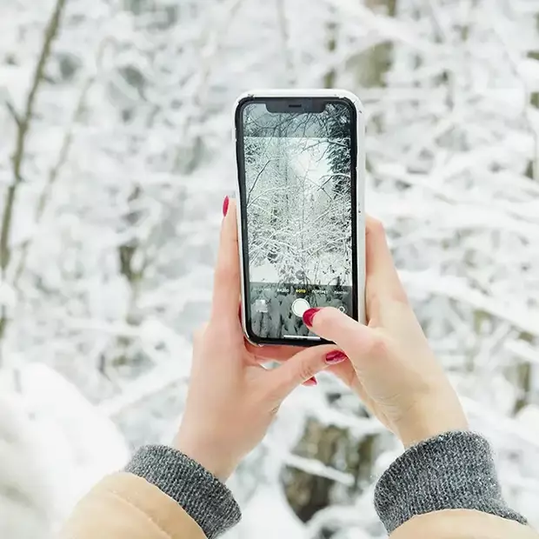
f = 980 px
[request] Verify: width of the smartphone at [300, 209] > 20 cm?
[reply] No.
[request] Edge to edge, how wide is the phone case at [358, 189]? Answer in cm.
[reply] 7.8 cm.
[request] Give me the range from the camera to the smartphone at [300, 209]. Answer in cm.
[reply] 61.7 cm.
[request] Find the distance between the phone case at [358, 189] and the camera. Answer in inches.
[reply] 23.8 in.
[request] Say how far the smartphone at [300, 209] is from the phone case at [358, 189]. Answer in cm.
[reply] 3.9 cm.
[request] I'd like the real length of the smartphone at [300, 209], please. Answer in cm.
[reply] 15.9 cm.
